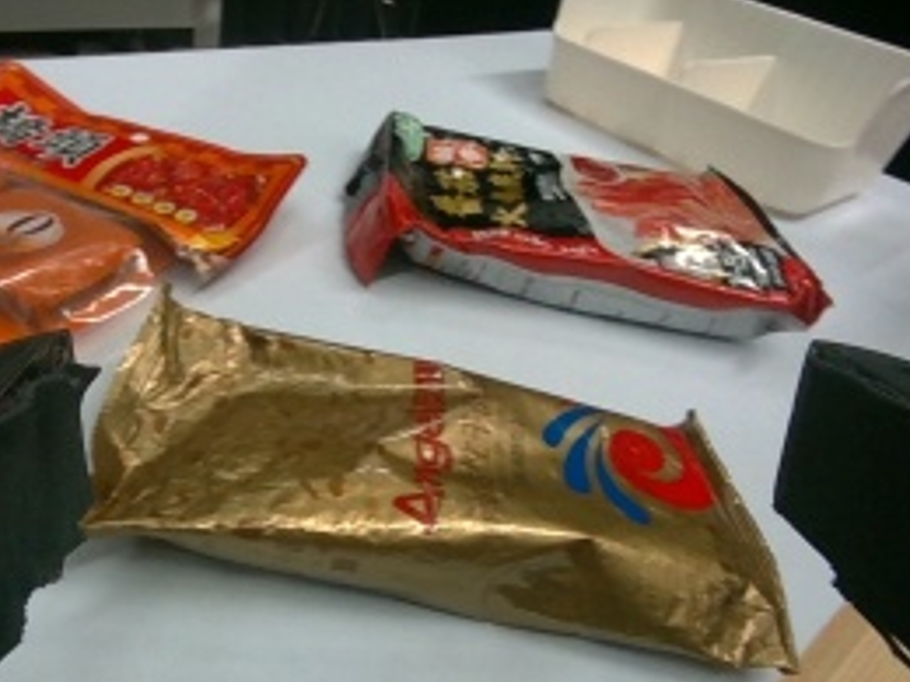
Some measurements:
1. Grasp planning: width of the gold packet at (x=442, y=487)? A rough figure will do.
7 cm
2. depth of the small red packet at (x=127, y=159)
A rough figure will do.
36 cm
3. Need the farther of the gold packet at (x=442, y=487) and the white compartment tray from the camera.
the white compartment tray
